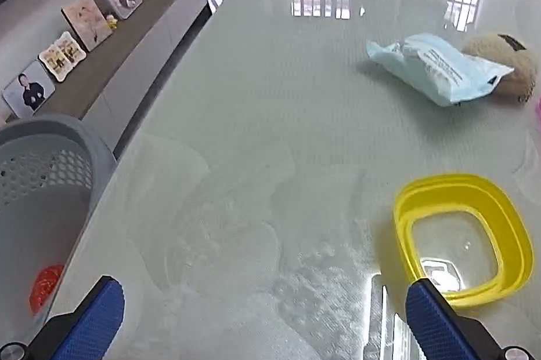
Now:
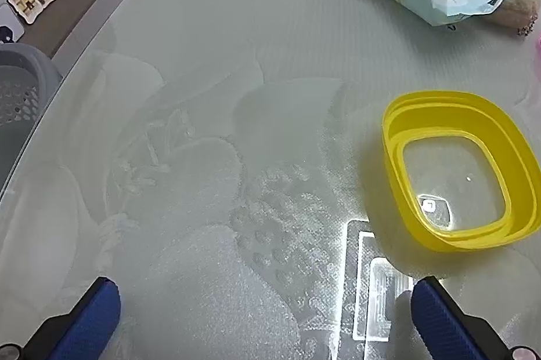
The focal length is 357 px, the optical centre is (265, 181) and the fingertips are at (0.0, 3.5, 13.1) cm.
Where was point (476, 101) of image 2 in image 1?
[475, 179]
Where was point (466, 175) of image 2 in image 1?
[465, 243]
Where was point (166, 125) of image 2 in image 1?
[216, 209]
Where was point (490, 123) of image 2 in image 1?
[487, 197]
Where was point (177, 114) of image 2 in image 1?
[225, 200]
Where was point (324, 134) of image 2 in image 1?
[346, 216]
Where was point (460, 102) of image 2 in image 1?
[461, 181]
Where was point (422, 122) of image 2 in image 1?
[428, 201]
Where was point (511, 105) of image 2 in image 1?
[508, 176]
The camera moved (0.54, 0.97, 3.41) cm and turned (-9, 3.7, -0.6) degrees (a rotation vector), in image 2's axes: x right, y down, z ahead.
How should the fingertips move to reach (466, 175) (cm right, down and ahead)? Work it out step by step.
Match in image 1: (465, 243)
Lens distortion: too large to triangulate
Depth ≈ 13.9 cm
Right of the camera ≈ 8.8 cm
Down from the camera ≈ -0.3 cm
From the fingertips = (right, down, depth) − fingertips = (8.8, -0.3, 13.9) − (0.0, 3.5, 13.1) = (8.8, -3.8, 0.8) cm
Between the fingers? no
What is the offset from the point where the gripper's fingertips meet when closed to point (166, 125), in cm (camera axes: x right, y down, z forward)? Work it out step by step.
Match in image 1: (216, 209)
Lens distortion: too large to triangulate
Depth ≈ 15.4 cm
Right of the camera ≈ -4.4 cm
Down from the camera ≈ -2.5 cm
From the fingertips = (right, down, depth) − fingertips = (-4.4, -2.5, 15.4) − (0.0, 3.5, 13.1) = (-4.4, -6.0, 2.3) cm
Between the fingers? no
